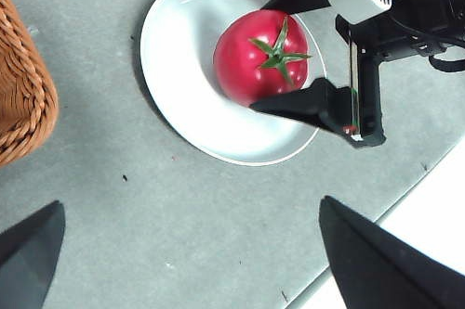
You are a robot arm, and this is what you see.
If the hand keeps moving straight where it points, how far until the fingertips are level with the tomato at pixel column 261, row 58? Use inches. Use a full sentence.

To be level with the tomato at pixel column 261, row 58, the gripper must still advance 8.8 inches.

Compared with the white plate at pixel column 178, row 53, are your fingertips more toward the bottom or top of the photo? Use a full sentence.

The fingertips are closer to the bottom edge than the white plate at pixel column 178, row 53.

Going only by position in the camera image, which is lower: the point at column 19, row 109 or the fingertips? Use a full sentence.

In the camera image, the fingertips appear lower than the point at column 19, row 109.

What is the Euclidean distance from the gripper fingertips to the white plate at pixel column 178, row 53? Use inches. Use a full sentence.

The distance separating the white plate at pixel column 178, row 53 from the fingertips is 10.5 inches.

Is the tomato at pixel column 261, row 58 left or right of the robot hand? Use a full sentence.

To reach the tomato at pixel column 261, row 58, the hand has to go right.

